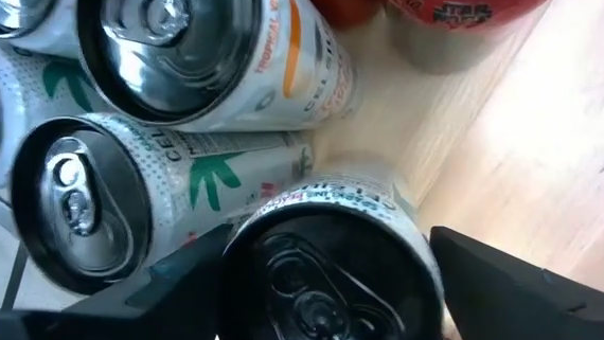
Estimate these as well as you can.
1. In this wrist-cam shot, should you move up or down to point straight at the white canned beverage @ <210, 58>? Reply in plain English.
That's a move up.
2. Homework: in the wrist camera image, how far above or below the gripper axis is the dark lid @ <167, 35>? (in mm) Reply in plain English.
You need 60 mm up.
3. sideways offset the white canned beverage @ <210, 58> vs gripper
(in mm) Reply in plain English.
That's 32 mm to the left.
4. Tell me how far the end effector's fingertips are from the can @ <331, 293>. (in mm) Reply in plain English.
Approximately 30 mm.
